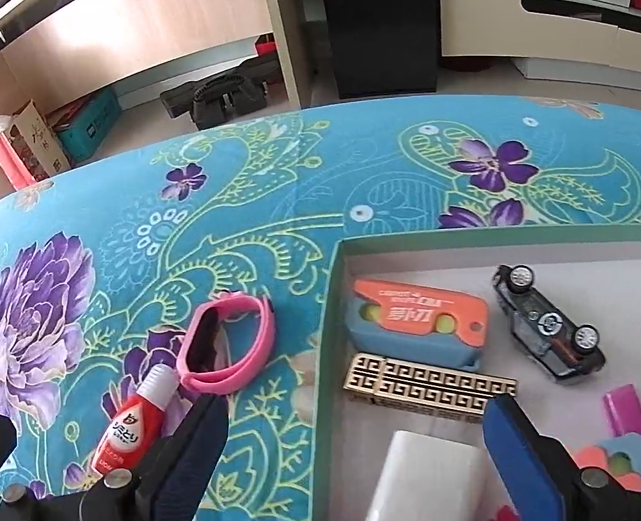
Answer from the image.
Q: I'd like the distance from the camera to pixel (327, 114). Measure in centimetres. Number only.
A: 33.5
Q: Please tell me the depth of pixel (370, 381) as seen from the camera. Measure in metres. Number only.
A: 0.173
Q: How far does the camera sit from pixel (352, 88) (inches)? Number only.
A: 45.5
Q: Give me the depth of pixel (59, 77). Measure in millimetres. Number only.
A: 1193
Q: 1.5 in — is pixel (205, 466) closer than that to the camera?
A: No.
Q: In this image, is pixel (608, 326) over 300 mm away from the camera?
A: No.
